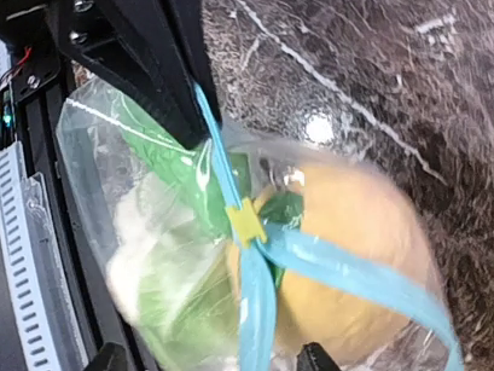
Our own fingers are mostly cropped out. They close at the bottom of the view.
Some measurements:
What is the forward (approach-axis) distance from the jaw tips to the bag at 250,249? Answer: 34mm
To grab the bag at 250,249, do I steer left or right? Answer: right
